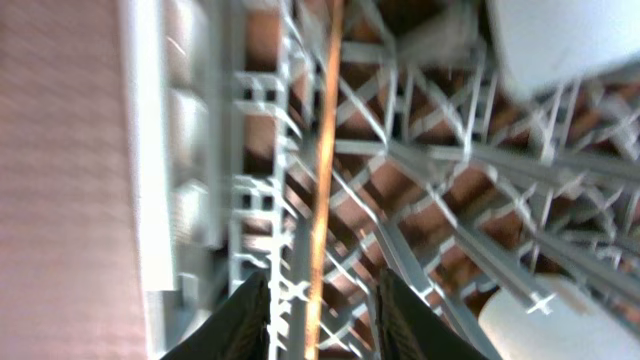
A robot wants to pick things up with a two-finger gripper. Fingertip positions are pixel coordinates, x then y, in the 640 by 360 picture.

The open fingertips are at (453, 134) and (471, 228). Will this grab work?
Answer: No

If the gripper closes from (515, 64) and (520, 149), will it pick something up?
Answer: No

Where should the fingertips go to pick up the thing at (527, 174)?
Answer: [[508, 138], [519, 202]]

